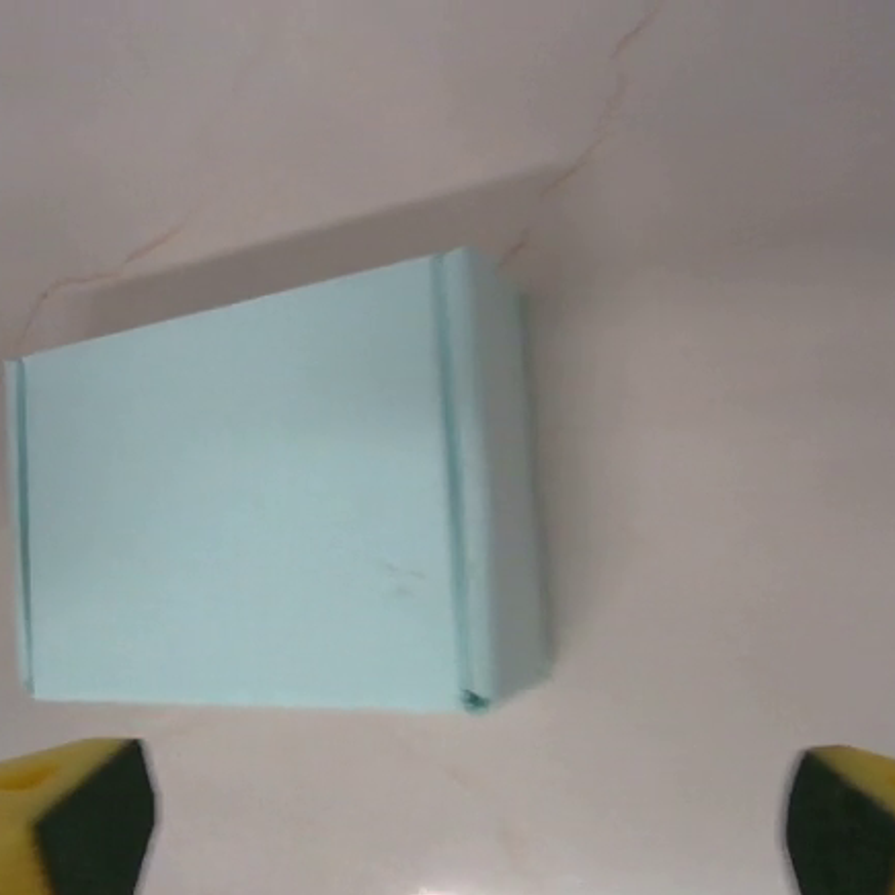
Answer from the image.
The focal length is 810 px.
How far apart are the fingertips and the box at (x=278, y=491)? In cm, please. Roughly is fine.

12

